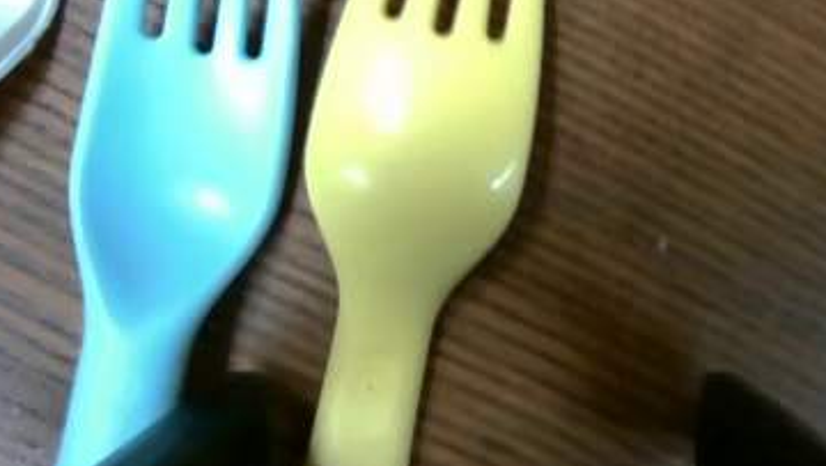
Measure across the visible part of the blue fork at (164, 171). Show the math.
Real size ≈ 2.6 cm
Edge pixels: (75, 157), (280, 191)
Size in pixels = √((280 − 75)² + (191 − 157)²) = 208 px
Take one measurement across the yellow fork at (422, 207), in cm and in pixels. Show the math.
Real size ≈ 2.4 cm
Edge pixels: (308, 188), (505, 222)
Size in pixels = √((505 − 308)² + (222 − 188)²) = 200 px
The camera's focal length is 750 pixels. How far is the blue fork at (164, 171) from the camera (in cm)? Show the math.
Distance from the camera = focal length × real size ÷ size in pixels = 750 × 2.6 ÷ 208 = 9.4 cm
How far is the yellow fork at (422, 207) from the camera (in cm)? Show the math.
Distance from the camera = focal length × real size ÷ size in pixels = 750 × 2.4 ÷ 200 = 9.0 cm
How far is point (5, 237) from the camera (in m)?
0.098
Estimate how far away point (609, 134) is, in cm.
9.9
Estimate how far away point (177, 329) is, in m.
0.093
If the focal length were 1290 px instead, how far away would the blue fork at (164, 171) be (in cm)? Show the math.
Distance from the camera = focal length × real size ÷ size in pixels = 1290 × 2.6 ÷ 208 = 16.1 cm
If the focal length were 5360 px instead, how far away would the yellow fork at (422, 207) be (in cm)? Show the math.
Distance from the camera = focal length × real size ÷ size in pixels = 5360 × 2.4 ÷ 200 = 64.3 cm
